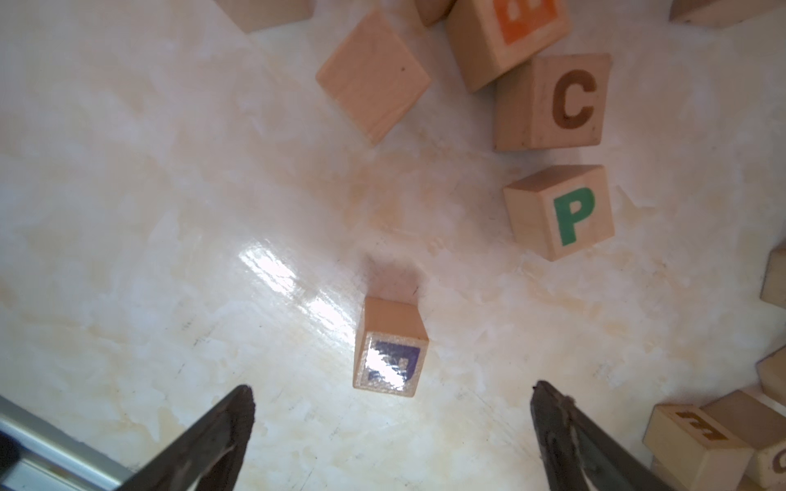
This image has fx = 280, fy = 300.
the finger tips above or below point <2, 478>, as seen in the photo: Above
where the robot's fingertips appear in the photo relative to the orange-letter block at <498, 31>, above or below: Below
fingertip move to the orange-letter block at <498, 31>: Right 3.8 centimeters, then up 10.5 centimeters, then forward 5.2 centimeters
